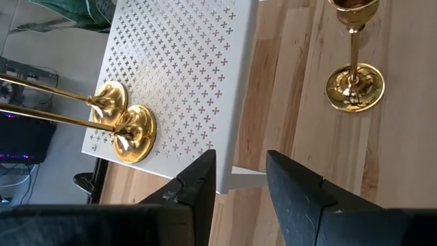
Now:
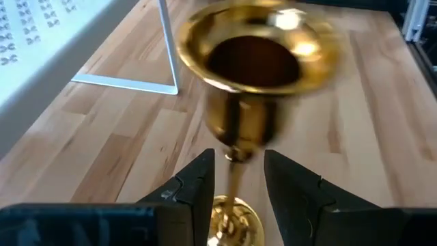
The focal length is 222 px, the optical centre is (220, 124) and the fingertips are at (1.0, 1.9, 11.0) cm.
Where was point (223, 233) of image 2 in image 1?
[352, 84]
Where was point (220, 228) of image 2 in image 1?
[349, 81]
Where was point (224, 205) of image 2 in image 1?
[351, 68]
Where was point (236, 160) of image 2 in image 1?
[355, 32]
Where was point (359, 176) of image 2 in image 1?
out of view
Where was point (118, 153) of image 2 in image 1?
[266, 52]
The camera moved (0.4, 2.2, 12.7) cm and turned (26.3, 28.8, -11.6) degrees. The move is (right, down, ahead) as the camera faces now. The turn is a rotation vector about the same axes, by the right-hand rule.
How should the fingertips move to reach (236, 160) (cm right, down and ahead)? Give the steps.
In image 1: (355, 32)
Lens distortion: small
Without the rotation = (355, 32) rotated by (-26.3, -28.8, 11.6) degrees = (229, 158)
Parallax in x = 229 - 236 = -7 px, too small to triangulate
Estimated depth ≈ 11.0 cm
Right of the camera = (x - centre x) * depth / focal length = (236 - 220) * 11.0 / 222 = 0.8 cm
Down from the camera = (y - centre y) * depth / focal length = (160 - 124) * 11.0 / 222 = 1.8 cm
From the fingertips = (right, down, depth) - fingertips = (0.8, 1.8, 11.0) - (1.0, 1.9, 11.0) = (-0.2, -0.1, 0.0) cm
Would the fingertips close on that exact spot? yes
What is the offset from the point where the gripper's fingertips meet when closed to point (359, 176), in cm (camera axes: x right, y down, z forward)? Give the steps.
In image 1: out of view, so can't triangulate
Estimated depth ≈ 24.4 cm
Right of the camera ≈ 15.5 cm
Down from the camera ≈ 5.8 cm
From the fingertips = (right, down, depth) - fingertips = (15.5, 5.8, 24.4) - (1.0, 1.9, 11.0) = (14.5, 3.9, 13.4) cm
Would the fingertips close on that exact spot? no
